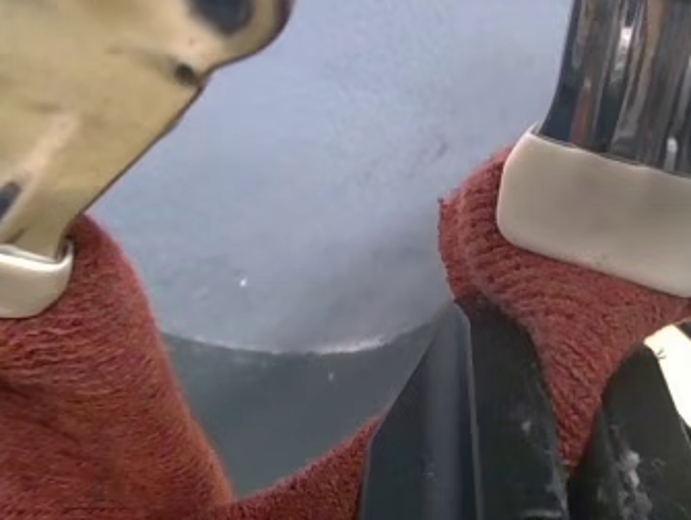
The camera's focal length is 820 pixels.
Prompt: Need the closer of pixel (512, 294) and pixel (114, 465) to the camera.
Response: pixel (512, 294)

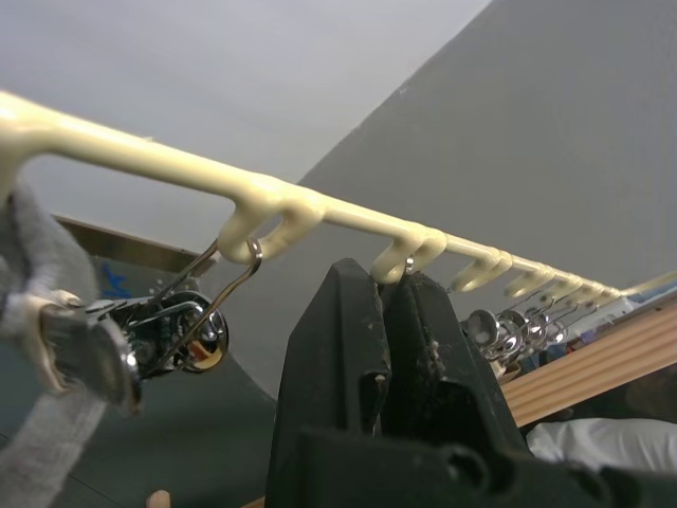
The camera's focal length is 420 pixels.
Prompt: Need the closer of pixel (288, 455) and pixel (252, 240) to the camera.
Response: pixel (288, 455)

